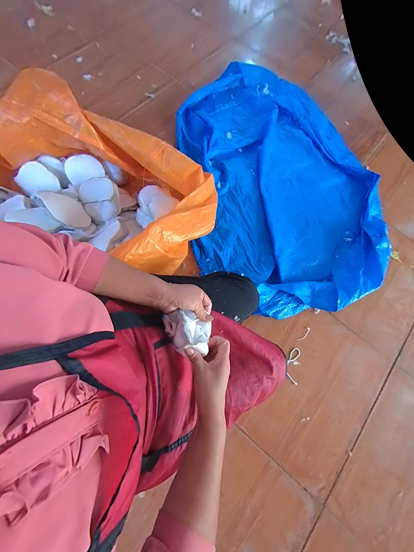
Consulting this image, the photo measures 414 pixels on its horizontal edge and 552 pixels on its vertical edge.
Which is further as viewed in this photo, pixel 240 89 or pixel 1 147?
pixel 240 89

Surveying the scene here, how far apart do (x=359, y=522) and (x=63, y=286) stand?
1154 millimetres

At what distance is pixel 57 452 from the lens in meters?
0.16

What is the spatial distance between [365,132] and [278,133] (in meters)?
0.53

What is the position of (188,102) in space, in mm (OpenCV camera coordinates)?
(-105, -963, 1082)

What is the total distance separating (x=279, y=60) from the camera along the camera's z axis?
129.7cm

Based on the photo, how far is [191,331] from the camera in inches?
13.87

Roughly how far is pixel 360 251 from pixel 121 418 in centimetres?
108.5

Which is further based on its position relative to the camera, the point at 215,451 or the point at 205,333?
the point at 205,333

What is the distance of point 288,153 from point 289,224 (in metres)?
0.42

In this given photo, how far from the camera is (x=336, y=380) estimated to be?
0.80 m

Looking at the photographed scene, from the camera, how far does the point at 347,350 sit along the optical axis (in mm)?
826

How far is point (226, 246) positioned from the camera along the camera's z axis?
36.19 inches

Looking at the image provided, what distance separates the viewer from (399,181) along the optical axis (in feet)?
3.45

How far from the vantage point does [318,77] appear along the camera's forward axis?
1.26 meters

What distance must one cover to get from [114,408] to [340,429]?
91.6 cm

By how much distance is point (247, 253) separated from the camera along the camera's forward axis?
91.6cm

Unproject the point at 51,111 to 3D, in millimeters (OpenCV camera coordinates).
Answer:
(-503, -530, 631)

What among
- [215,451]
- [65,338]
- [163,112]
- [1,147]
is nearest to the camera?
[65,338]

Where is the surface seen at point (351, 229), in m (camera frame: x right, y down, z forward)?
(0.712, -0.232, 0.963)

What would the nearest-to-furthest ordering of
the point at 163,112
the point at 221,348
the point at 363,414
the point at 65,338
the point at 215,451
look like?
the point at 65,338 → the point at 215,451 → the point at 221,348 → the point at 363,414 → the point at 163,112

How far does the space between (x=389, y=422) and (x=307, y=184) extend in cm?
110.3

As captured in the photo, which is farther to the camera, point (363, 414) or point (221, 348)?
point (363, 414)
